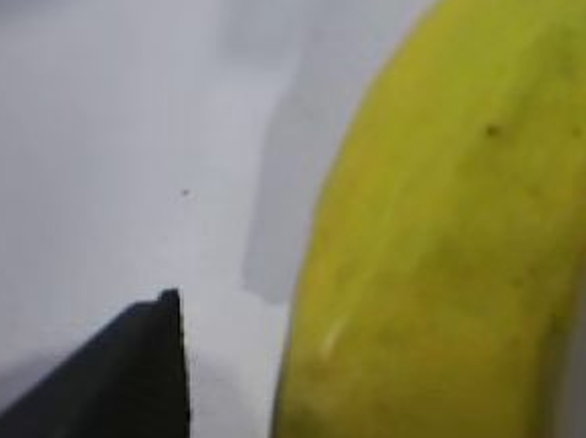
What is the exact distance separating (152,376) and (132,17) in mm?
66

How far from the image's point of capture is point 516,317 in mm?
102

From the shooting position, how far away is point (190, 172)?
15.1 cm

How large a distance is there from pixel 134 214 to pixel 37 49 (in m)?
0.031

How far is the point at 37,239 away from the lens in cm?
16.1

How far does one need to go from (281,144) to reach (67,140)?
1.37 inches

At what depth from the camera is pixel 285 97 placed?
0.477ft

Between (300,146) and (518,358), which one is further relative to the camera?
(300,146)

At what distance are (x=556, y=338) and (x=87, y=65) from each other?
0.087m

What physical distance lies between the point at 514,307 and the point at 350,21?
5.7 centimetres

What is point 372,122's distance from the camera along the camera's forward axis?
0.112 m

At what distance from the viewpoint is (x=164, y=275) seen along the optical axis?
0.153 m

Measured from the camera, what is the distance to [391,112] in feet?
0.359

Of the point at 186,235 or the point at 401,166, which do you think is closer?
the point at 401,166

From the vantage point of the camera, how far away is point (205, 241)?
151 mm

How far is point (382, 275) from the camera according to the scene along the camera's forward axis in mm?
105

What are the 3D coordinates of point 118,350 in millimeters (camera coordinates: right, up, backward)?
(-17, -13, -104)

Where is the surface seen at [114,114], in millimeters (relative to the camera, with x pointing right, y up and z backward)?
(-27, 16, -156)

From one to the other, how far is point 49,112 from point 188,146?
24mm

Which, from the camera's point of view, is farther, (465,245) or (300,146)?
(300,146)

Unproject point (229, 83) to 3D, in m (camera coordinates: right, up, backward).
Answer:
(-0.009, 0.020, -0.149)
